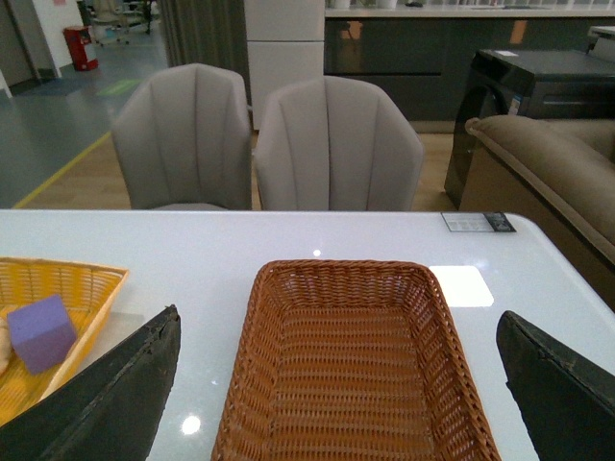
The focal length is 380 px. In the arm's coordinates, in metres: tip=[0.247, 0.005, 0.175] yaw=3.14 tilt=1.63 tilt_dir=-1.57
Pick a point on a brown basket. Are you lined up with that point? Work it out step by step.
Brown basket: pixel (351, 365)
Where the gripper would land if lowered vertically: below the image
Offset right in the image ≈ 0.041 m
Offset up in the image ≈ 0.272 m
Image right, in the arm's axes = (cos(yaw), sin(yaw)) = (cos(3.14), sin(3.14)) = (-1.000, 0.002)
Image up, in the arm's axes = (-sin(yaw), cos(yaw)) = (-0.002, -1.000)
Move = offset right * image right + offset up * image up = 0.041 * (-1.000, 0.002) + 0.272 * (-0.002, -1.000) = (-0.042, -0.272) m
Target = tip + move = (0.247, 0.005) + (-0.042, -0.272) = (0.205, -0.267) m
Distance to move = sqrt((-0.042)^2 + (-0.272)^2) = 0.275 m
Lined up (within 0.02 m)? 0.275 >= 0.02, so no
